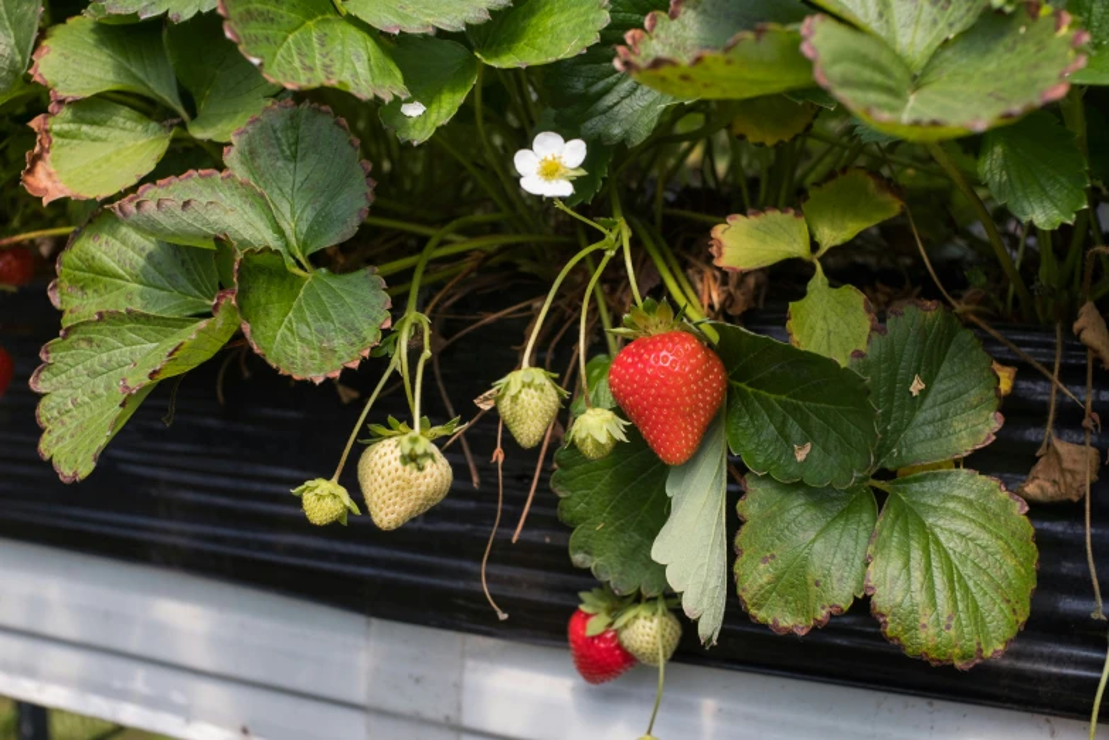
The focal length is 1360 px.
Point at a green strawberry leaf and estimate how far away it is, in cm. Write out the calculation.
Position in the image: (698, 533)
Endpoints: (701, 641), (721, 411)
Apparent span = √((721 - 701)² + (641 - 411)²) = 231 px
Actual span ≈ 6.0 cm
Depth = focal length × actual span / apparent span = 1360 × 6.0 / 231 = 35.3 cm
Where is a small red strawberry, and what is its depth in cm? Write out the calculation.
Position in the image: (667, 382)
Endpoints: (646, 301), (686, 460)
Apparent span = √((686 - 646)² + (460 - 301)²) = 164 px
Actual span ≈ 4.2 cm
Depth = focal length × actual span / apparent span = 1360 × 4.2 / 164 = 34.8 cm
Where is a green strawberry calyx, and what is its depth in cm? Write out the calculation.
Position in the image: (655, 321)
Endpoints: (609, 329), (696, 326)
Apparent span = √((696 - 609)² + (329 - 326)²) = 87 px
Actual span ≈ 2.3 cm
Depth = focal length × actual span / apparent span = 1360 × 2.3 / 87 = 36.0 cm
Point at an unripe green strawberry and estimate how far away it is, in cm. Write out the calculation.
Position in the image: (402, 478)
Endpoints: (370, 509), (436, 447)
Apparent span = √((436 - 370)² + (509 - 447)²) = 91 px
Actual span ≈ 2.4 cm
Depth = focal length × actual span / apparent span = 1360 × 2.4 / 91 = 35.9 cm
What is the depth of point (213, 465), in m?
0.500
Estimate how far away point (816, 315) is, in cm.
36.6
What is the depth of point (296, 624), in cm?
50.8
